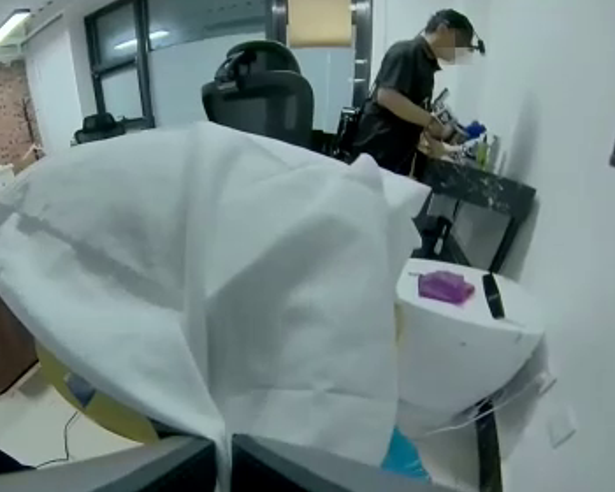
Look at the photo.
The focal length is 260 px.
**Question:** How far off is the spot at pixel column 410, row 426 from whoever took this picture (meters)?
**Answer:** 0.90 m

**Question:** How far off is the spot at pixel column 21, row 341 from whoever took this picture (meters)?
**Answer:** 0.55 m

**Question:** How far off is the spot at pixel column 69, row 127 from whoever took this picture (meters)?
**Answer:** 2.81 m

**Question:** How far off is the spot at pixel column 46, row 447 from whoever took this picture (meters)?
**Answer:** 0.46 m

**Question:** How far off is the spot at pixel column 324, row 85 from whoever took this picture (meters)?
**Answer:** 2.56 m

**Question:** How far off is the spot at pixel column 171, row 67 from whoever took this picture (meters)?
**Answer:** 2.69 m

